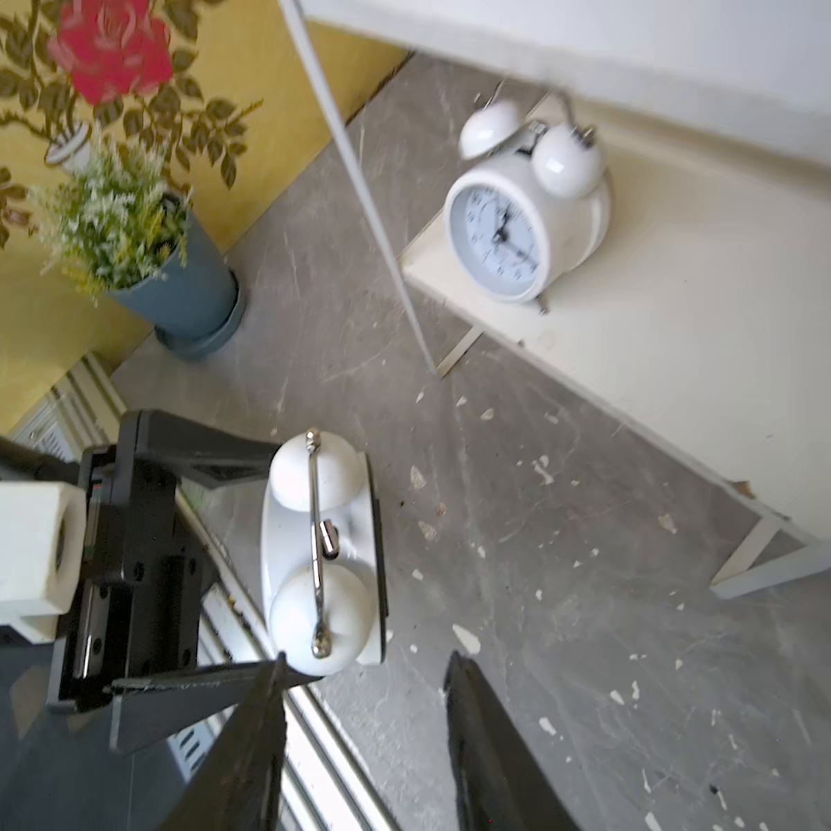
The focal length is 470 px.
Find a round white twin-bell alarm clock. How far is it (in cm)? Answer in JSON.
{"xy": [530, 203], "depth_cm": 23.0}
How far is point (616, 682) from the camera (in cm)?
34.4
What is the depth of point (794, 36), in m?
0.112
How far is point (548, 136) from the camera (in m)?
0.220
